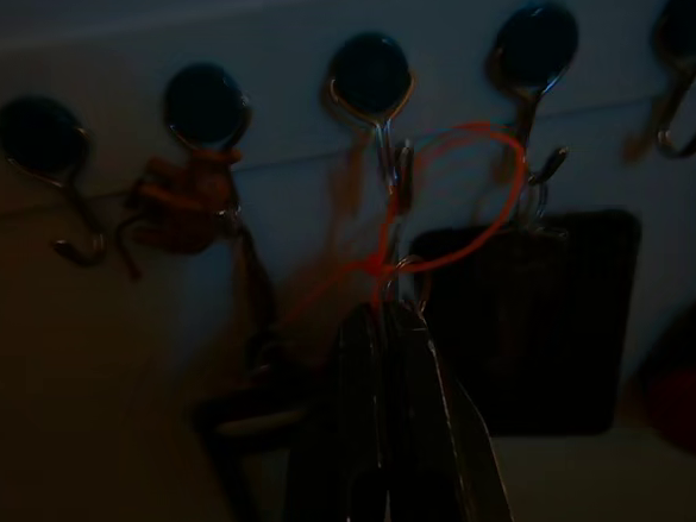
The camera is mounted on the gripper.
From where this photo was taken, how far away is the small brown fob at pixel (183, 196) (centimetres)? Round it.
Approximately 12 centimetres.
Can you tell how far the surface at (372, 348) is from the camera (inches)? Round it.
Close to 3 inches.
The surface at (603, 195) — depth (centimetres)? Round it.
It's roughly 14 centimetres from the lens.
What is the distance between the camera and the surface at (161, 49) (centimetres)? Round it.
The surface at (161, 49) sits about 11 centimetres away.
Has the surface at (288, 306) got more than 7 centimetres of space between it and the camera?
Yes
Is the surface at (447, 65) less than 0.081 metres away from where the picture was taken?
No
